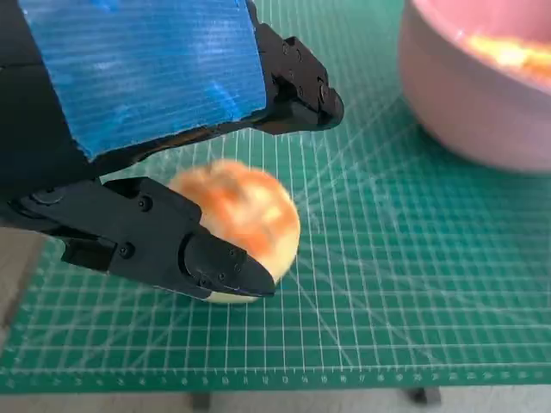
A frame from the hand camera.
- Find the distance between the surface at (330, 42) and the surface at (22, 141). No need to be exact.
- Around 13 inches
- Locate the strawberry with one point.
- No strawberry in view, so I can't say.
